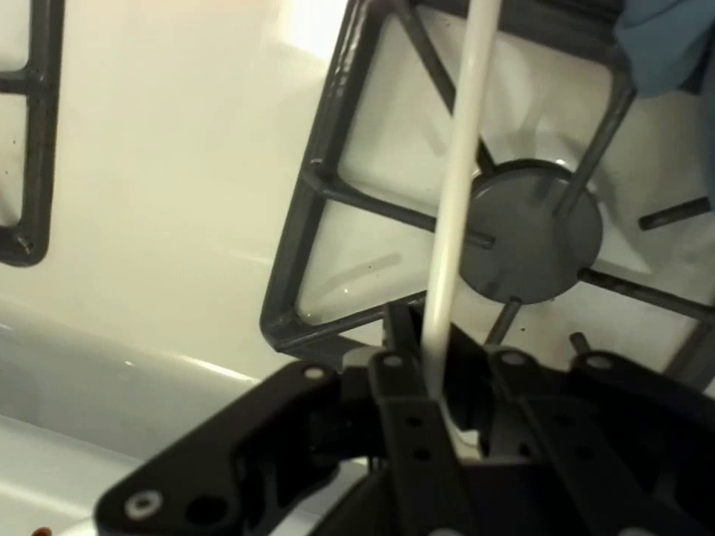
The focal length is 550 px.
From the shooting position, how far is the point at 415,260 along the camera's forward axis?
33.4 cm

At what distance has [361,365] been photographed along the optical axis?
0.137 m

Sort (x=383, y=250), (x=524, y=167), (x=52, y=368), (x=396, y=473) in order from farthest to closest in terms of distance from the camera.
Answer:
(x=52, y=368) → (x=383, y=250) → (x=524, y=167) → (x=396, y=473)

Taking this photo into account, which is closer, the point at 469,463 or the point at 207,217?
the point at 469,463

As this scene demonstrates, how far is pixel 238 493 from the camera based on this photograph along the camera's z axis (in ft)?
0.292

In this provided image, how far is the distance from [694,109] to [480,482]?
26.9cm

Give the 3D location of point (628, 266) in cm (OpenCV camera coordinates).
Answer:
(15.2, -0.1, 32.0)

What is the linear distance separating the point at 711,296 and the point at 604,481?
28.9 centimetres

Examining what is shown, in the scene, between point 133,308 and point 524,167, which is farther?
point 133,308

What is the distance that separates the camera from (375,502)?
8.6 cm

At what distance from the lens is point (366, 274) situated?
33.8cm

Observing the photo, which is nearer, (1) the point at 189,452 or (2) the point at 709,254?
(1) the point at 189,452

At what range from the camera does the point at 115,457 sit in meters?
0.256

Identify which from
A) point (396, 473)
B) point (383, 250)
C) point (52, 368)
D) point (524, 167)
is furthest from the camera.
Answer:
point (52, 368)

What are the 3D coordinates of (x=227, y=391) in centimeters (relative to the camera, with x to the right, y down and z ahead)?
(-8.8, 8.4, 36.5)

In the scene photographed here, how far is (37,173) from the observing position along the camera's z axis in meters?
0.311

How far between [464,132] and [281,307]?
22.5cm

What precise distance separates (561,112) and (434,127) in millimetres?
66

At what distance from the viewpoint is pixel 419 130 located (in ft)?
1.023

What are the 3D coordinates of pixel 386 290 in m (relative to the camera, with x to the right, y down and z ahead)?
(0.017, 0.014, 0.341)

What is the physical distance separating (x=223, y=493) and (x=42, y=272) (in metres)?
0.321

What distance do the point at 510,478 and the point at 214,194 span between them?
0.259 meters

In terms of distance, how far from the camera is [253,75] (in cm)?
28.4
